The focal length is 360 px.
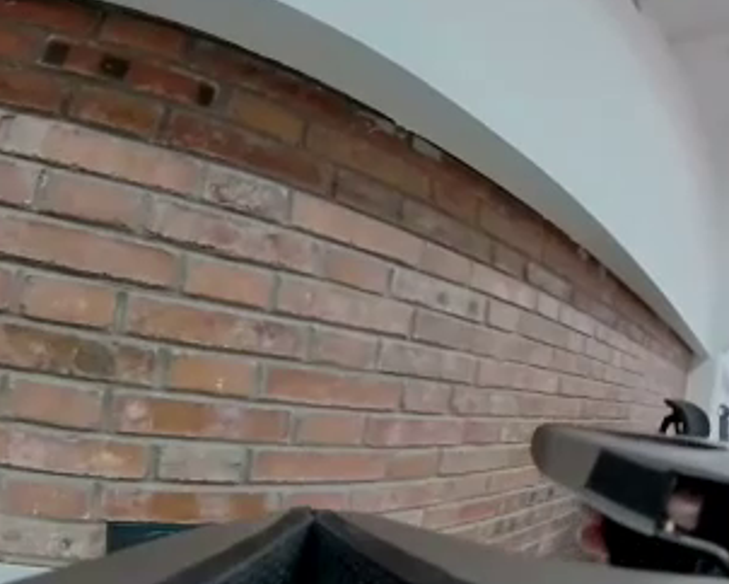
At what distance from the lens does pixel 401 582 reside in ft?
0.213

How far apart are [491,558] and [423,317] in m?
0.545

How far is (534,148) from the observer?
57.5cm

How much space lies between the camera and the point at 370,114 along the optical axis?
56.3 centimetres

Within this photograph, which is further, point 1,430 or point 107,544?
point 107,544

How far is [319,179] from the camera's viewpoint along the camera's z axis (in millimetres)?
509

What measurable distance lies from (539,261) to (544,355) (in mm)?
223

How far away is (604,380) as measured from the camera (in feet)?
3.524

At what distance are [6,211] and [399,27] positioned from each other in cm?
51.2

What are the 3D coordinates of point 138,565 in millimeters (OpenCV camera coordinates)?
(-48, 60, 57)

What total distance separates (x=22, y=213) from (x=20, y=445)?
263mm

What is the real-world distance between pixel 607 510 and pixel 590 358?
105.7cm

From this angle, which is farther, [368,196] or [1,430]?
[368,196]

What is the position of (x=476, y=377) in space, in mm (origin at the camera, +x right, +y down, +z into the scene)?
(221, 164, 692)

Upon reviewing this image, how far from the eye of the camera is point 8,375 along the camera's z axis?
0.906 feet

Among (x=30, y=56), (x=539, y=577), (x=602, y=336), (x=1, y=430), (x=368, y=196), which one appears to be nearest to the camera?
(x=539, y=577)

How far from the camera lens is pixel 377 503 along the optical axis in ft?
1.804

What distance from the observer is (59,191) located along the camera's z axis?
0.319 m

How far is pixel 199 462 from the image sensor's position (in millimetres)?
393

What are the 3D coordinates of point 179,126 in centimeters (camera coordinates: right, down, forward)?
(-22.2, -21.1, 40.0)

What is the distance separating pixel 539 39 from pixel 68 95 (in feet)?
2.469

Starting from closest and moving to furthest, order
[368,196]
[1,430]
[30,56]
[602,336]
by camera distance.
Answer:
[1,430] → [30,56] → [368,196] → [602,336]
